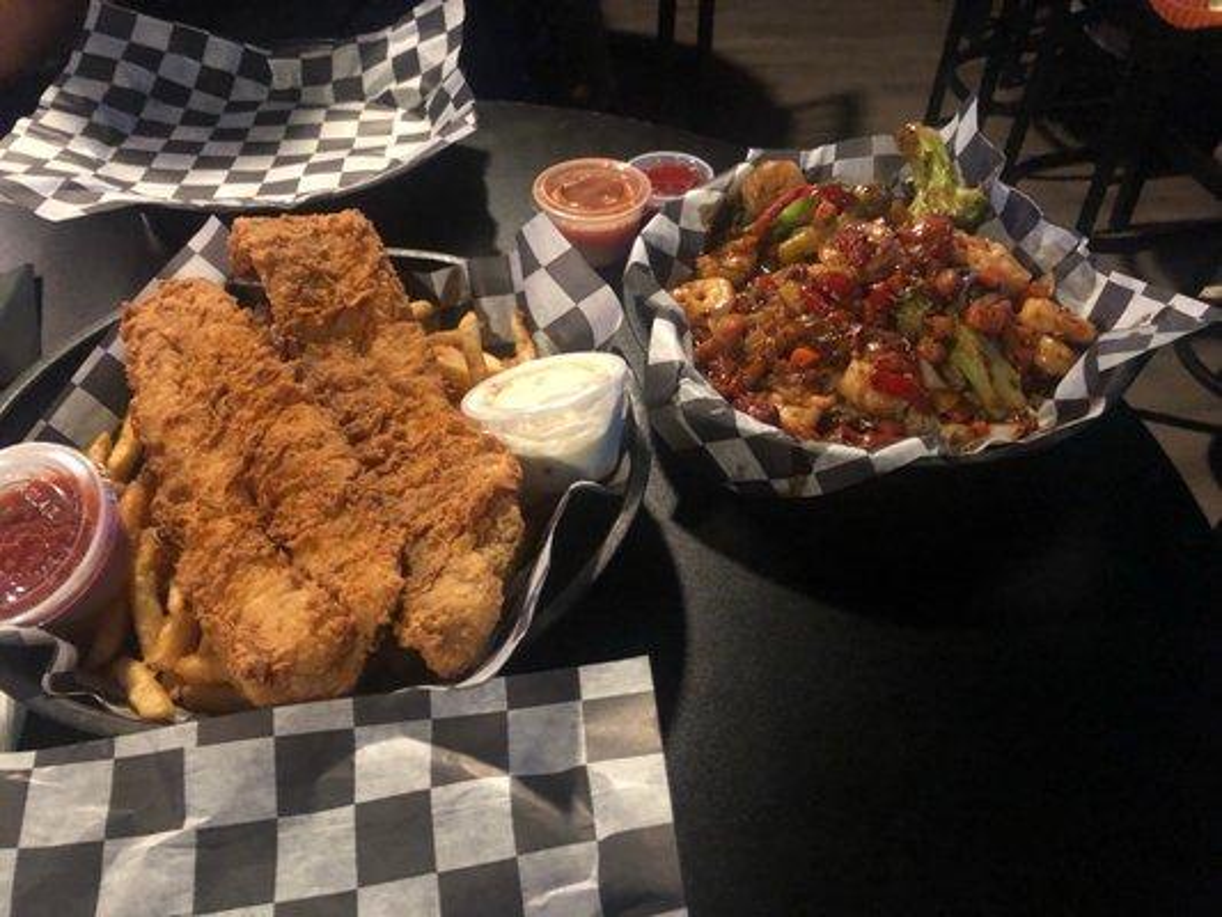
The red sauce cup seen at <594, 205> and the plastic sauce cup seen at <555, 418>: which of them is farther from the lens?
A. the red sauce cup
B. the plastic sauce cup
A

Estimate how far from the lens the french fry seen at <145, 592> is.
A. 532 mm
B. 333 mm
C. 209 mm
A

Judging from the image, how far is the plastic sauce cup seen at <555, 418> from the fried fish fillet seen at <395, 422>?
A. 139 mm
B. 35 mm
C. 69 mm
C

Could you estimate how far the fried fish fillet seen at <395, 422> is from the camera?
A. 289 mm
B. 571 mm
B

What's the depth to the point at <606, 214>?
A. 712 mm
B. 369 mm
A

Tell me the distance between the camera and the pile of french fries seen at <152, 594>.
A. 532 mm
B. 252 mm
C. 1126 mm
A

Does the point at <8, 737> sit beyond the 200 mm mark from the camera?
A. Yes
B. No
A

What's the spatial distance between the pile of french fries seen at <152, 594> and the point at <606, 214>?
A. 312 mm
B. 189 mm
C. 843 mm
D. 513 mm
A

